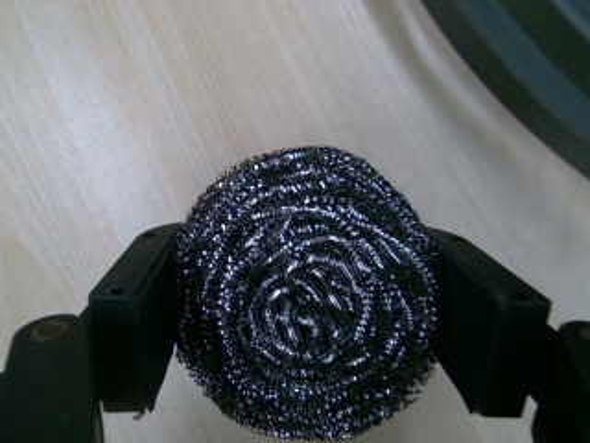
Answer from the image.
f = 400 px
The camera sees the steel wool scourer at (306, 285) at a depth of 6.5 centimetres.
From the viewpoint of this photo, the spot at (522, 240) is 13.8 centimetres away.
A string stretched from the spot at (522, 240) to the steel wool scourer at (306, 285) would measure 10.2 centimetres.
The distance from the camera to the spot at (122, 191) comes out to 13.3 centimetres.
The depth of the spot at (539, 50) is 11.3 centimetres.
